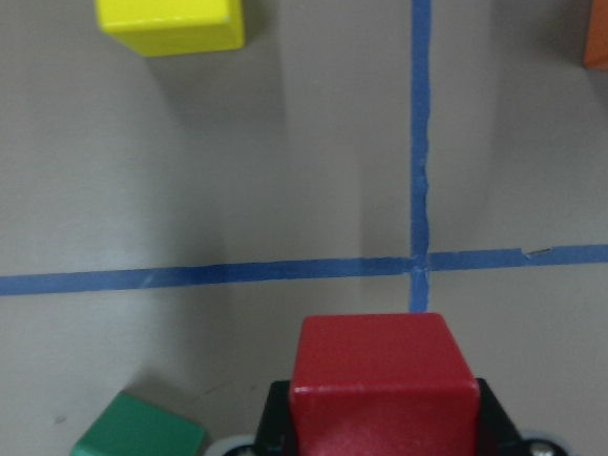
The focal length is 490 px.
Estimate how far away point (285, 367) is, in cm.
25.7
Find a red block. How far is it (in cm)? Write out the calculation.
Pixel: (383, 400)
Opposite edges: (290, 398), (478, 398)
Span in pixels = 478 − 290 = 188 px
Physical span ≈ 5.0 cm
Depth = focal length × physical span / span in pixels = 490 × 5.0 / 188 = 13.0 cm
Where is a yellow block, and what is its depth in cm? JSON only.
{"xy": [160, 17], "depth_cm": 18.4}
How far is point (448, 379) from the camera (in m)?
0.131
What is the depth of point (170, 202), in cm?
24.2
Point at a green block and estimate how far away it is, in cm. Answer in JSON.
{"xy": [133, 432], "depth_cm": 22.8}
